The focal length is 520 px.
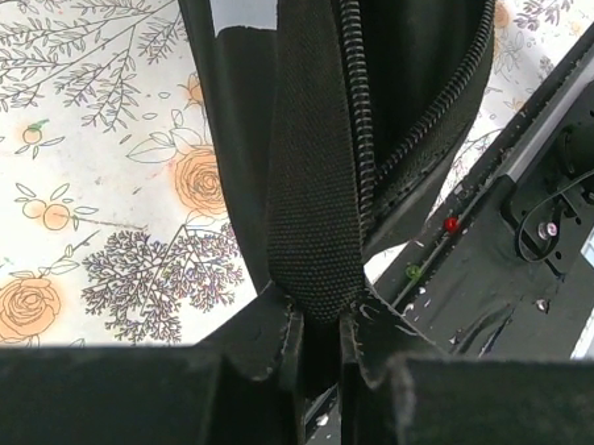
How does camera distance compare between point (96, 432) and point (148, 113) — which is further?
point (148, 113)

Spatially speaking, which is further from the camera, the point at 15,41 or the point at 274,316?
the point at 15,41

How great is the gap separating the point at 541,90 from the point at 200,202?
31.3cm

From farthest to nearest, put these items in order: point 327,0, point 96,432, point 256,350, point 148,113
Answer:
point 148,113 > point 327,0 > point 256,350 > point 96,432

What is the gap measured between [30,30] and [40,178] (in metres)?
0.079

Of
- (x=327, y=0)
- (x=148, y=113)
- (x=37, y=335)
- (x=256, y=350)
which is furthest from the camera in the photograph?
(x=148, y=113)

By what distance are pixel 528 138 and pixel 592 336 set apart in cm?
15.7

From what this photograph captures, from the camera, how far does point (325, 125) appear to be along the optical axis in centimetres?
10.4

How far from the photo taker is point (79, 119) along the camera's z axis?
26.4 cm

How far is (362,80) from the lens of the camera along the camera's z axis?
0.112m

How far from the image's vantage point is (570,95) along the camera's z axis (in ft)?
1.401

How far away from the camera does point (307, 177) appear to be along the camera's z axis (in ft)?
0.340

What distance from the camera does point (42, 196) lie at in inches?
9.78

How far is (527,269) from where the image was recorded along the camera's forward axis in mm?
354

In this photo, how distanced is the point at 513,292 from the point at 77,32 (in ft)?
1.022

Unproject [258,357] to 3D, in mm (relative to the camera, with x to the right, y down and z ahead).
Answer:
(-5, 20, 77)

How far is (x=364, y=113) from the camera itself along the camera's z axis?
0.111 metres

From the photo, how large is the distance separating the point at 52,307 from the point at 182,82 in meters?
0.136

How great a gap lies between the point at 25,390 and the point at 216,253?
0.795 ft

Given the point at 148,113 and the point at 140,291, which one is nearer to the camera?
the point at 140,291

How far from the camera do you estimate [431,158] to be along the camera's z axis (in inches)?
4.92

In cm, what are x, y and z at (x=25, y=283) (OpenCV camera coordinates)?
(-12.1, 2.7, 23.7)

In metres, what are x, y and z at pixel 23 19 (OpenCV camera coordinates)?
(-0.140, -0.104, 0.264)
